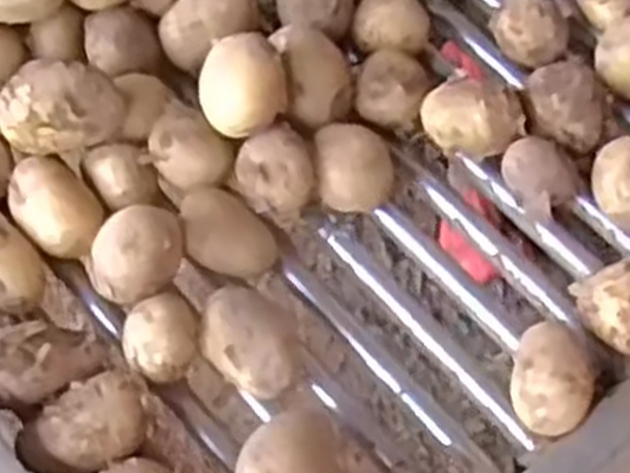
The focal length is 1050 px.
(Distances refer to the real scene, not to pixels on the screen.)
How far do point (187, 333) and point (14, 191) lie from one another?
0.455 feet

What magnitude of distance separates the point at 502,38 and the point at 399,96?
9.7cm

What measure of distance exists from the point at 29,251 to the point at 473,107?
0.925 feet

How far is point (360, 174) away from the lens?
0.65m

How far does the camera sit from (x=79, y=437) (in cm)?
55.4

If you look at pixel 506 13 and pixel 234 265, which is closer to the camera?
pixel 234 265

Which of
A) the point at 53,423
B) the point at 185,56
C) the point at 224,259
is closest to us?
the point at 53,423

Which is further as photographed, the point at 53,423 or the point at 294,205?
the point at 294,205

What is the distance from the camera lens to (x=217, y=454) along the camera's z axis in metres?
0.61

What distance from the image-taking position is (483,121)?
2.149 ft

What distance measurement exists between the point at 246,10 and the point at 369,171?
5.41 inches

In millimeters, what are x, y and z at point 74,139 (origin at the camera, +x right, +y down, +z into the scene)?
(-142, -57, 625)

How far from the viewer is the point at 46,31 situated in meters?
0.69

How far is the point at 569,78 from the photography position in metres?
0.67

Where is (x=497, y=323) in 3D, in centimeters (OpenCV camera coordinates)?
(11.0, 5.3, 63.5)

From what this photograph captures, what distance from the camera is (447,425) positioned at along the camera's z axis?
60.8 centimetres

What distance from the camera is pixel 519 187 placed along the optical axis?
0.65 m

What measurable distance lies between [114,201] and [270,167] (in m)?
0.10

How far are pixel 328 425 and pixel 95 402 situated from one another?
0.14 metres

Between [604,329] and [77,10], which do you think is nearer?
[604,329]

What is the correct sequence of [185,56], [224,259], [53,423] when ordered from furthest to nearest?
[185,56] > [224,259] > [53,423]

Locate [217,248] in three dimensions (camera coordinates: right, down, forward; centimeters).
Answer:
(-5.8, 0.7, 62.4)

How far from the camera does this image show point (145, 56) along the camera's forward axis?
686mm
